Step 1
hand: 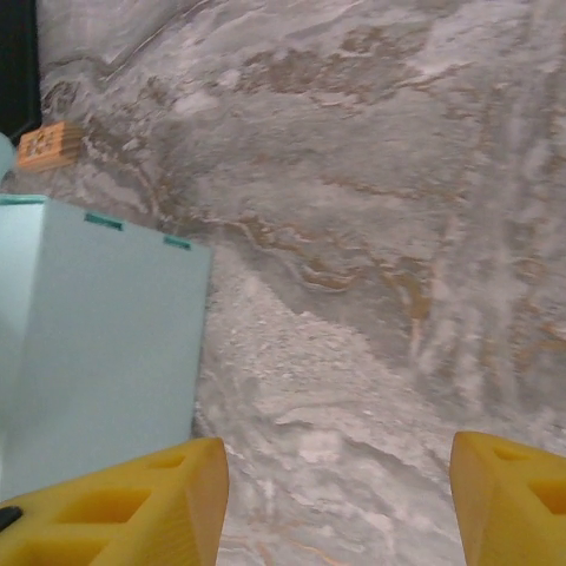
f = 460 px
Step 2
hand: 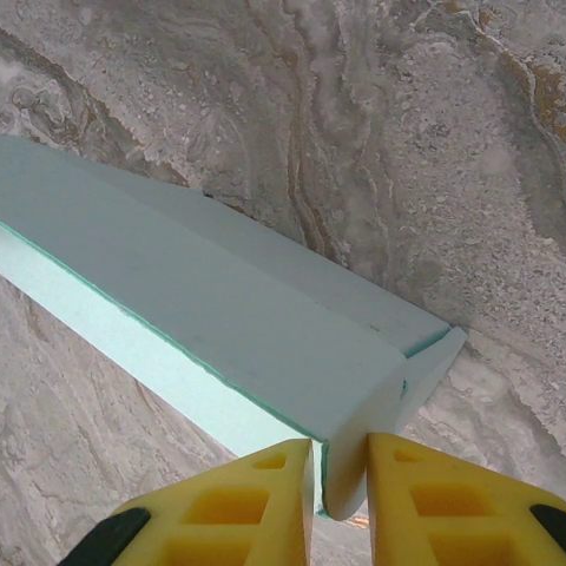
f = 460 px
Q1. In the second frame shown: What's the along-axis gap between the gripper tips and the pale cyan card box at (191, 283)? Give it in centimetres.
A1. 2.9

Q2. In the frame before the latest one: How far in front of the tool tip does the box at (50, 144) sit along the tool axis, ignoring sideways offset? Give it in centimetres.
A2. 29.8

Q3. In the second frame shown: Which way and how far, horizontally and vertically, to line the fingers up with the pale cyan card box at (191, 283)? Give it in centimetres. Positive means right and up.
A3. (-3.5, +2.6)

